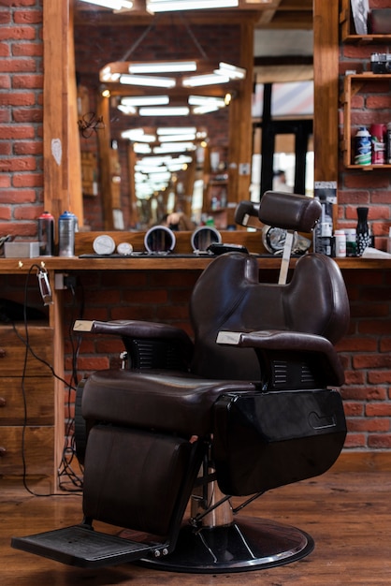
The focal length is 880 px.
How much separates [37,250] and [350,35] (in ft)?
5.23

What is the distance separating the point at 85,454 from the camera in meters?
2.66

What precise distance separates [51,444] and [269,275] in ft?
3.80

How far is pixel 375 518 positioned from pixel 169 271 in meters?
1.39

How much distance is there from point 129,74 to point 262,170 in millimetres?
737

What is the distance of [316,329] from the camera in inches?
109

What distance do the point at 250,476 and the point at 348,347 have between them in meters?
1.56

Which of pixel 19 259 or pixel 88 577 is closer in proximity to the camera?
pixel 88 577

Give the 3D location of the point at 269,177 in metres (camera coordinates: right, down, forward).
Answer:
(0.33, -0.52, 3.95)

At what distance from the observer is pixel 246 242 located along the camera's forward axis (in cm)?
390

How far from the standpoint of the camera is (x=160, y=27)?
390cm

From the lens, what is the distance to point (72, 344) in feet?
12.6

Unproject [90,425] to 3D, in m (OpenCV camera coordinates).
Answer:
(-0.32, 0.41, 2.71)

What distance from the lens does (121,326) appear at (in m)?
2.82

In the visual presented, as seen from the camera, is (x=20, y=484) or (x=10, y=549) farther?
(x=20, y=484)

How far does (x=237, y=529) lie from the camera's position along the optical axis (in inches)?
111

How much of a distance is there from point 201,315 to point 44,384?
772 mm

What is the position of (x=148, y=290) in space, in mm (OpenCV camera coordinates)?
(-208, -10, 3885)

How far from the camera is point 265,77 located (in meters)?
3.93

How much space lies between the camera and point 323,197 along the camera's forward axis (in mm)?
3791

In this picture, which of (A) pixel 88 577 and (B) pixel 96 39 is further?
(B) pixel 96 39
